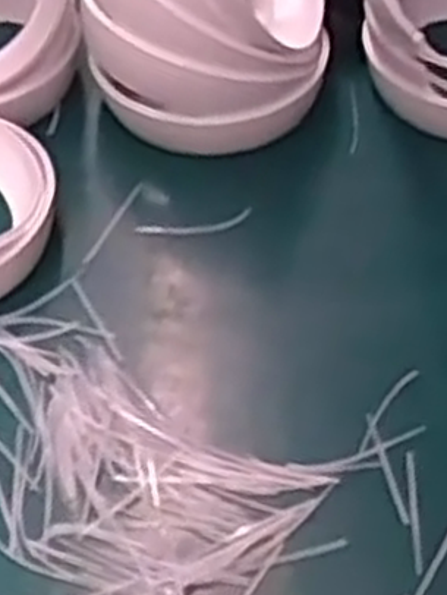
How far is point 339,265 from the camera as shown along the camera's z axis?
0.50 metres

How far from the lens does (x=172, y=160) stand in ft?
1.81

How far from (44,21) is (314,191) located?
151 millimetres

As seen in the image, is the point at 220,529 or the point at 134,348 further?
the point at 134,348

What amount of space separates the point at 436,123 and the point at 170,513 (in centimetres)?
24.3

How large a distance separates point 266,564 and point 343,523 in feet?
0.11

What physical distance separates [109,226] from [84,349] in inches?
2.78

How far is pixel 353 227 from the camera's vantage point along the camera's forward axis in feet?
1.68

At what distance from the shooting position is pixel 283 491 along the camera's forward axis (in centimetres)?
41.9

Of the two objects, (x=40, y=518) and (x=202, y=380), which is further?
(x=202, y=380)

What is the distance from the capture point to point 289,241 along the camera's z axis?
1.662ft

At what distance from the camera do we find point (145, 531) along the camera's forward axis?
410mm

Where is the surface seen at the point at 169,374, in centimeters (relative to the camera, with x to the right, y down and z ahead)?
(-2.2, 3.1, 46.0)

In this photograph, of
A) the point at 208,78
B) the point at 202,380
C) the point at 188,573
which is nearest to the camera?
the point at 188,573

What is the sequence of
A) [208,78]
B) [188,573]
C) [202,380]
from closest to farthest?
[188,573]
[202,380]
[208,78]

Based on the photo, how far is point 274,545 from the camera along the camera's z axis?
0.41 metres

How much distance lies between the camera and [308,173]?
0.54 meters

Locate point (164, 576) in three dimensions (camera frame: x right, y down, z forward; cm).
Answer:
(-2.0, 9.8, 39.8)

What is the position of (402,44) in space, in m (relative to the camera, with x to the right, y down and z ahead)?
(0.083, -0.118, 0.520)

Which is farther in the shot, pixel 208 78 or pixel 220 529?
pixel 208 78

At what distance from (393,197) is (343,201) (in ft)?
0.08

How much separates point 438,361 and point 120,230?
0.15m

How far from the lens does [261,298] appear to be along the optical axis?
0.49 metres
